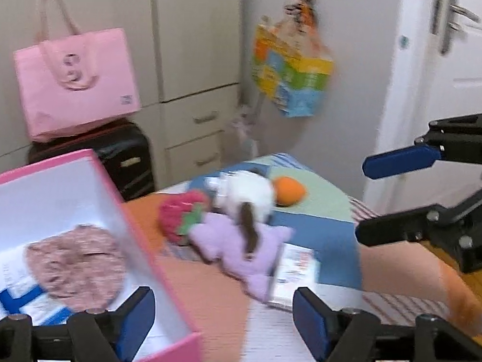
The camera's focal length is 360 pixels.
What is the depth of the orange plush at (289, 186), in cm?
49.2
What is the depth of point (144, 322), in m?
0.13
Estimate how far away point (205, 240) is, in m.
0.40
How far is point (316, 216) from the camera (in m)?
0.48
